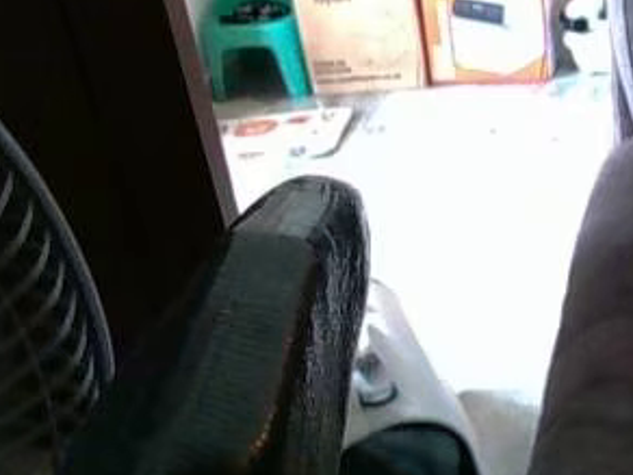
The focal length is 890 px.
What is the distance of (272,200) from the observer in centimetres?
9.0

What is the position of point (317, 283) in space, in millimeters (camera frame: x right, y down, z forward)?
(0, 4, 73)

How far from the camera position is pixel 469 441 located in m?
0.937

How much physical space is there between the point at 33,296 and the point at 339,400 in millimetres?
225

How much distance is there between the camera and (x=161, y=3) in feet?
3.033

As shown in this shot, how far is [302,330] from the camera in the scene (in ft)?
0.225

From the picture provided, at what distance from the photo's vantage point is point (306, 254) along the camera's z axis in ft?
0.247

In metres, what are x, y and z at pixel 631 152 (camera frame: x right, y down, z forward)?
(0.271, -0.072, 0.722)

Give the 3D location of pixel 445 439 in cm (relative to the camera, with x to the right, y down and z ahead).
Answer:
(13.9, 21.3, 95.0)

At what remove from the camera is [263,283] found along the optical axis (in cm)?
7.2

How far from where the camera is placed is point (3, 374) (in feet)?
0.985

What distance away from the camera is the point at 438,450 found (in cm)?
95.5

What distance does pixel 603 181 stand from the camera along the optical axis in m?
0.716
